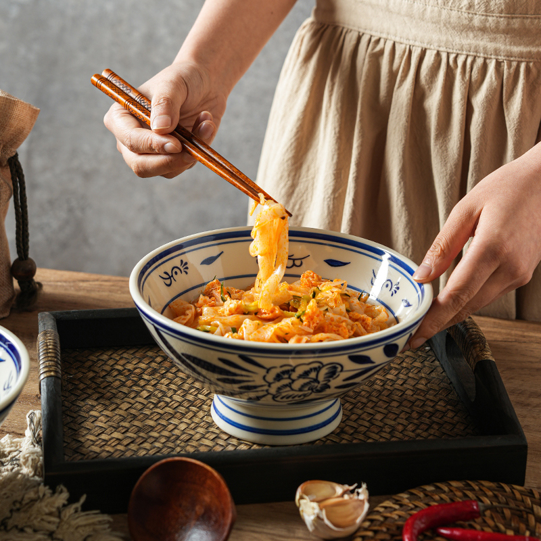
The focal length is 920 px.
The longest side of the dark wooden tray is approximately 342 mm.
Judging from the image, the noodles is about 159 mm long.
